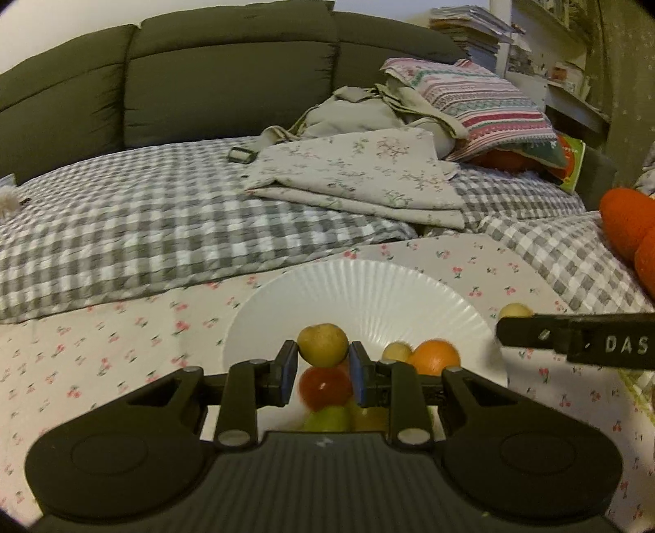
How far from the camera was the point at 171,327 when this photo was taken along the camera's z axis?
0.26 meters

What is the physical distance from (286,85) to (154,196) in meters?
0.51

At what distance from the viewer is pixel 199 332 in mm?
259

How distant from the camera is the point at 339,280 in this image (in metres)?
0.28

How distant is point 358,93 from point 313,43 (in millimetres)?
228

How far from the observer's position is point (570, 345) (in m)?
0.11

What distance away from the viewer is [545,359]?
237mm

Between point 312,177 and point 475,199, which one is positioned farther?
point 475,199

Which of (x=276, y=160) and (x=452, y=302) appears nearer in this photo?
(x=452, y=302)

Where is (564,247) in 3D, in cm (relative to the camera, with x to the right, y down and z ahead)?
(31.3, -2.8, 31.5)

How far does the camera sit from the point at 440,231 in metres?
0.40

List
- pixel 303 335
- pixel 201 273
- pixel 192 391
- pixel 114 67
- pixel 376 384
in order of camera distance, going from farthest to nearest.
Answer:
pixel 114 67
pixel 201 273
pixel 303 335
pixel 376 384
pixel 192 391

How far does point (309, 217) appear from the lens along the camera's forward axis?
0.36 meters

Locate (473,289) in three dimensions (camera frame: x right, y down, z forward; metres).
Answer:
(0.164, 0.025, 0.316)

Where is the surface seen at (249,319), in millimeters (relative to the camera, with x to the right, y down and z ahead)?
(-61, 41, 231)

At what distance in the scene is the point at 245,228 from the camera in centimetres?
33.6

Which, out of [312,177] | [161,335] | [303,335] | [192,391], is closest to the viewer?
[192,391]

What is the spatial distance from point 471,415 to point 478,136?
22.57 inches

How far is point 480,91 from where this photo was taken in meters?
0.52

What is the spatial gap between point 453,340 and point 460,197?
29.0 centimetres

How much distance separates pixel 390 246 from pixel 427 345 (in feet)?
0.56

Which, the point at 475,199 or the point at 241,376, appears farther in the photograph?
the point at 475,199

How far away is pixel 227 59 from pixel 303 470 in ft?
2.82
